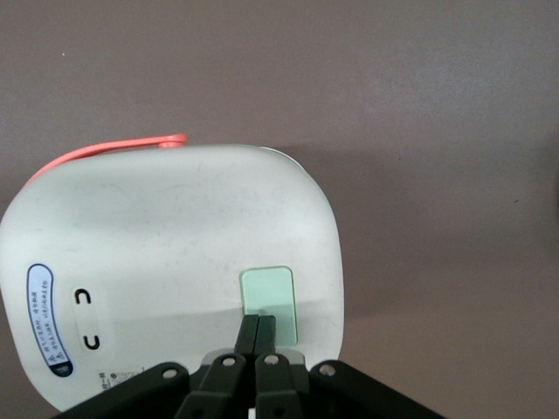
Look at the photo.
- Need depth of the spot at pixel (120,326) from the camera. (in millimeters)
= 169
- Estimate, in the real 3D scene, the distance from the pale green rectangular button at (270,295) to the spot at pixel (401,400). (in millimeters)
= 86
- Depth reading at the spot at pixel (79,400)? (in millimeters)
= 180
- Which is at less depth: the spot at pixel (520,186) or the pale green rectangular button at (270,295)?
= pale green rectangular button at (270,295)
